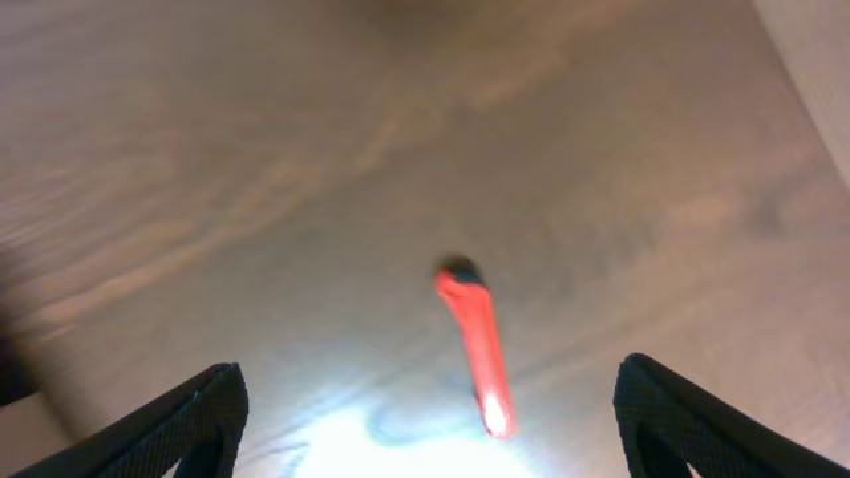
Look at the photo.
The left/right displacement of the red utility knife located at (461, 290) relative to the tool tip is 31 mm right.
Depth-wise, along the approach, the red utility knife located at (461, 290) lies in front of the fingers by 228 mm.
